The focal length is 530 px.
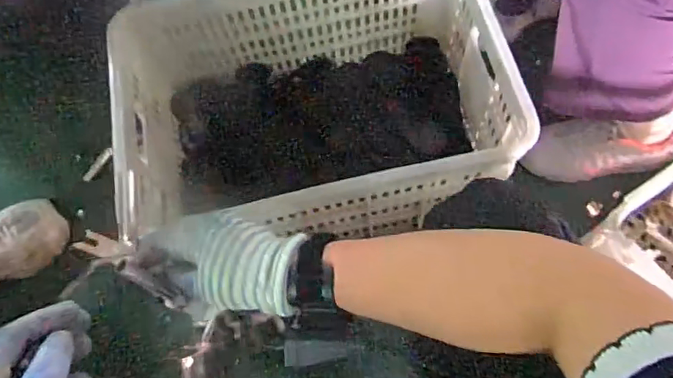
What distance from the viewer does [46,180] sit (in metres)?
1.046

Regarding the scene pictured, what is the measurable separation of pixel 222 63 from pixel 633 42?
0.629 meters

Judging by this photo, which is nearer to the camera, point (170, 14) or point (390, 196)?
point (390, 196)

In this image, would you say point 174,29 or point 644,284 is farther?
point 174,29

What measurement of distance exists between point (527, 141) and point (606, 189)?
34.6 centimetres

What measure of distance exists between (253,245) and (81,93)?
0.793 meters

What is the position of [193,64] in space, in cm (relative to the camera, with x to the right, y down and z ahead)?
(-23.9, -21.0, 88.8)

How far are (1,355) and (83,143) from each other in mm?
775

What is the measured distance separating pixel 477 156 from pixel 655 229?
396 mm

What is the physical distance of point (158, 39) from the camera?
83.2 cm

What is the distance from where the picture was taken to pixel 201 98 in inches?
36.31

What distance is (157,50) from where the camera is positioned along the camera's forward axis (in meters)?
0.841

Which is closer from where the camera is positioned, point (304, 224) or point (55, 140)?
point (304, 224)

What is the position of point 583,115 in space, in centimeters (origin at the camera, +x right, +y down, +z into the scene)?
(39.2, -11.7, 83.0)

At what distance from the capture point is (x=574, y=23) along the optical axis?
64.3 centimetres

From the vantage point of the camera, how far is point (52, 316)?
36.9 centimetres

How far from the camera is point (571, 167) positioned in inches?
35.41

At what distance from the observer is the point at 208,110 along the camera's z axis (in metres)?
0.934

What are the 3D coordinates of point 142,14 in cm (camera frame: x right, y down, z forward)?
(-29.3, -26.4, 79.6)

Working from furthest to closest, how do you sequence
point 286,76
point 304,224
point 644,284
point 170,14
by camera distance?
point 286,76 > point 170,14 > point 304,224 > point 644,284

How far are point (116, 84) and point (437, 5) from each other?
1.700 feet

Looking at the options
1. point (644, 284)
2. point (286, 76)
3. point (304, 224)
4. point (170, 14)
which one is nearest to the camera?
point (644, 284)

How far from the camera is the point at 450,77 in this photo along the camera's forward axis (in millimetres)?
950
